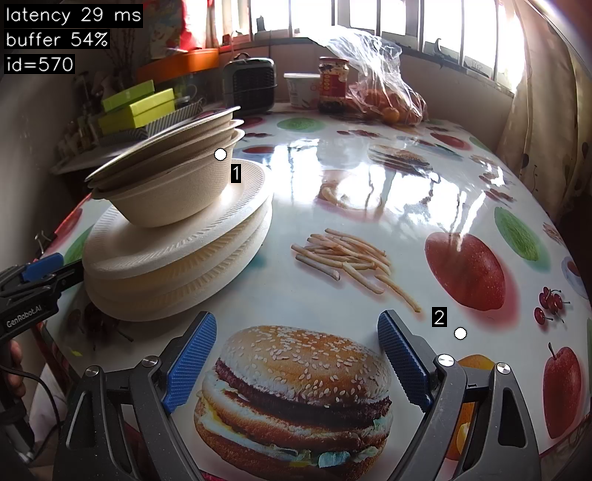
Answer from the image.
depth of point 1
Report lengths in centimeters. 12.2 cm
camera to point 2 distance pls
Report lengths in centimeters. 10.6 cm
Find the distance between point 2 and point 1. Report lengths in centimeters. 18.2 cm
